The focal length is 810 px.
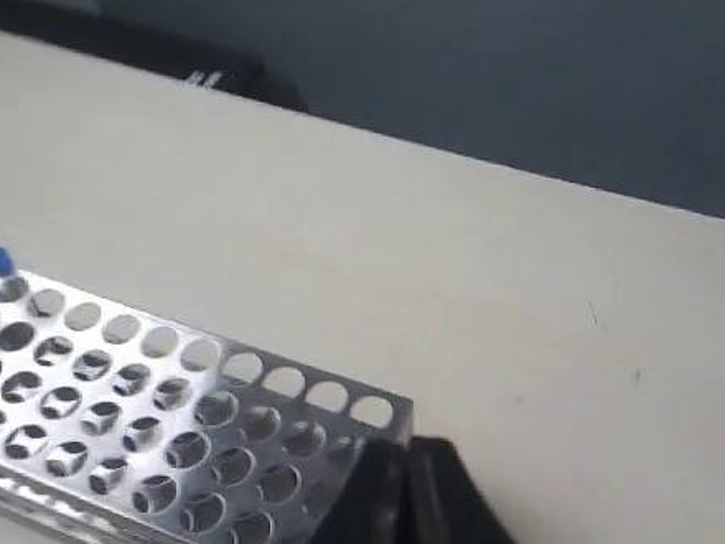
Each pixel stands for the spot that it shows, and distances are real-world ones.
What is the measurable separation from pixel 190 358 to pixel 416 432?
150mm

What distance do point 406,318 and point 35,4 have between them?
910 mm

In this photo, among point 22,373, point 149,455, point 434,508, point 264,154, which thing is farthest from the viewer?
point 264,154

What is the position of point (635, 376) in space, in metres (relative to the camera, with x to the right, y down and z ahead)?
(0.182, 0.070, 0.534)

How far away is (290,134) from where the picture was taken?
0.729 meters

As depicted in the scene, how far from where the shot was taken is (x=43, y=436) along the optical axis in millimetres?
428

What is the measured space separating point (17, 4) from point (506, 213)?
90.5 centimetres

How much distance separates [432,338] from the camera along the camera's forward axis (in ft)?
1.855

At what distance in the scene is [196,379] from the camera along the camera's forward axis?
17.56 inches

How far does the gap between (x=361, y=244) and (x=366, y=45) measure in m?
0.423

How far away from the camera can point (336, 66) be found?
102.4 cm

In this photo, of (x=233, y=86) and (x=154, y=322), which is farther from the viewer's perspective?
(x=233, y=86)

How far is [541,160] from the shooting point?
3.145 ft

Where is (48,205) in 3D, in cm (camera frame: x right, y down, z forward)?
(-25.4, -5.4, 68.1)

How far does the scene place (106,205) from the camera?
0.677 m

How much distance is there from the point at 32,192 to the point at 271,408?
1.213 feet

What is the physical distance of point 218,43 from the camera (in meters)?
1.108

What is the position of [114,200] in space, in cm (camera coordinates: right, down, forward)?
(-20.1, -5.8, 68.0)

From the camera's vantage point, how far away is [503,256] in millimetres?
615

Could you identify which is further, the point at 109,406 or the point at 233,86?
the point at 233,86

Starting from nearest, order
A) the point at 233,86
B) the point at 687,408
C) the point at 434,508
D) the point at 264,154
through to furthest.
the point at 434,508 → the point at 687,408 → the point at 264,154 → the point at 233,86

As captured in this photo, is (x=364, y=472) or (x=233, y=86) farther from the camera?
(x=233, y=86)

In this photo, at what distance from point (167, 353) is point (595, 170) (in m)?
0.618
